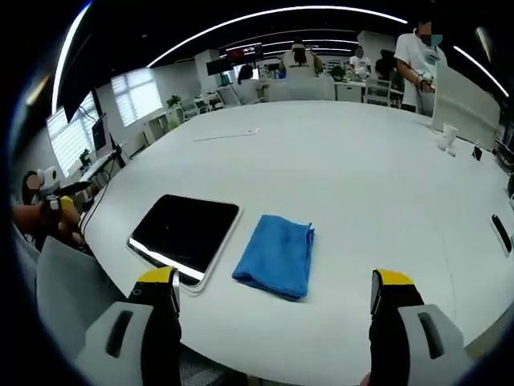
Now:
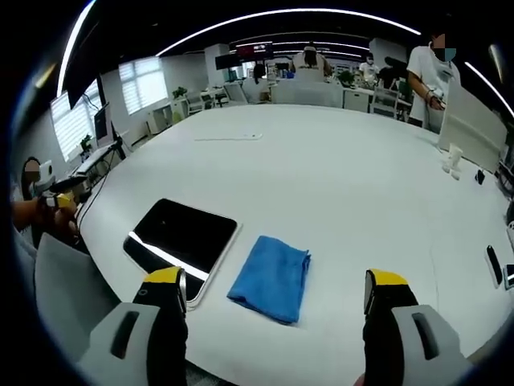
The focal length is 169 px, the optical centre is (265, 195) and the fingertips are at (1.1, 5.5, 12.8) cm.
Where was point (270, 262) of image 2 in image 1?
[273, 239]
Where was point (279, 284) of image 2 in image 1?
[284, 259]
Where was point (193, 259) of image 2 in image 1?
[196, 247]
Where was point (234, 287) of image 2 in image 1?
[239, 266]
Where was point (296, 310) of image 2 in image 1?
[304, 283]
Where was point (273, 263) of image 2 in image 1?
[276, 240]
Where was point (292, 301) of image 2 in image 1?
[299, 275]
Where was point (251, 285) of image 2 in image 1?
[256, 263]
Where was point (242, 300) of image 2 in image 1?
[247, 278]
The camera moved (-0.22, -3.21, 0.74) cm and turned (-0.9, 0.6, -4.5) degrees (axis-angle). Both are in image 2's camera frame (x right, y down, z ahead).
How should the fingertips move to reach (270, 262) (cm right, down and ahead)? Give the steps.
In image 1: (273, 239)
Lens distortion: too large to triangulate
Depth ~ 20.1 cm
Right of the camera ~ 0.6 cm
Down from the camera ~ 8.4 cm
From the fingertips = (right, down, depth) - fingertips = (0.6, 8.4, 20.1) - (1.1, 5.5, 12.8) = (-0.5, 2.9, 7.3) cm
Between the fingers? no
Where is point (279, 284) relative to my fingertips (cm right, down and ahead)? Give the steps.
In image 1: (284, 259)
Lens distortion: too large to triangulate
Depth ~ 17.7 cm
Right of the camera ~ 1.6 cm
Down from the camera ~ 10.2 cm
From the fingertips = (right, down, depth) - fingertips = (1.6, 10.2, 17.7) - (1.1, 5.5, 12.8) = (0.5, 4.7, 4.9) cm
Between the fingers? no
